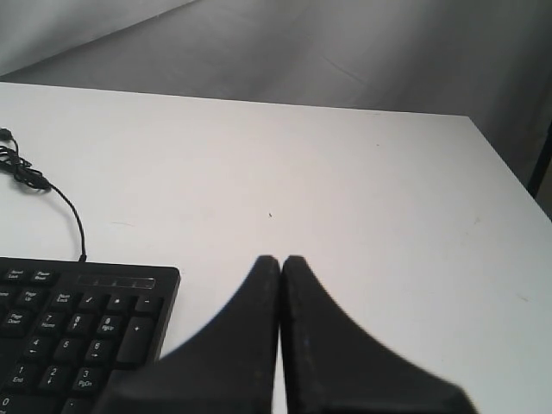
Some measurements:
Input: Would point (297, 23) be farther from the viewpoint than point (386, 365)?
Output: yes
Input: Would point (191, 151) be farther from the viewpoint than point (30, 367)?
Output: yes
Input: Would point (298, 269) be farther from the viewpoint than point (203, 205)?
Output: no
